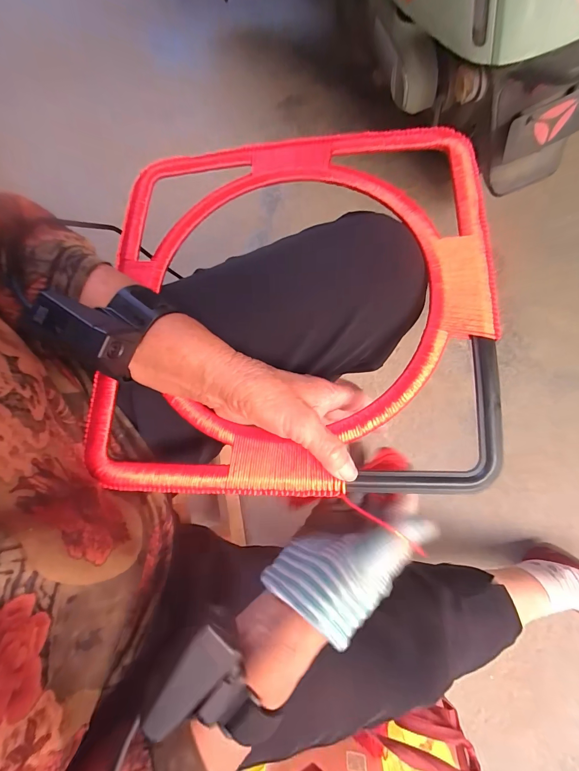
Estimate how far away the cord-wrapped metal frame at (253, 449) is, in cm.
29.1
